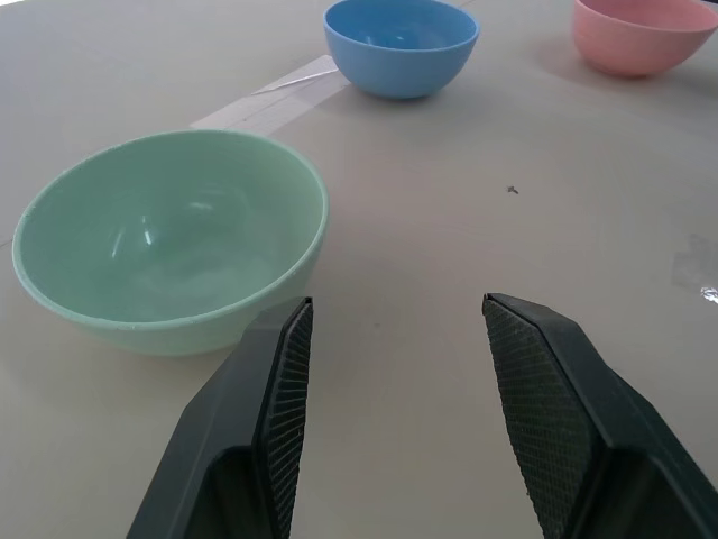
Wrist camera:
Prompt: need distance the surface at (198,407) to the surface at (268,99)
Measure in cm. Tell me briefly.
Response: Estimated: 38.4 cm.

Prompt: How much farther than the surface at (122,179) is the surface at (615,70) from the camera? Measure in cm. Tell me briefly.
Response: Just about 19.4 cm.

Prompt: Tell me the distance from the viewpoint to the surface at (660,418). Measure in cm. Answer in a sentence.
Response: The surface at (660,418) sits about 6.1 cm away.

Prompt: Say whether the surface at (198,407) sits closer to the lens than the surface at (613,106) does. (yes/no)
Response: yes

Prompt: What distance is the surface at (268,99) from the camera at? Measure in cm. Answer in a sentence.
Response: The surface at (268,99) sits about 40.1 cm away.

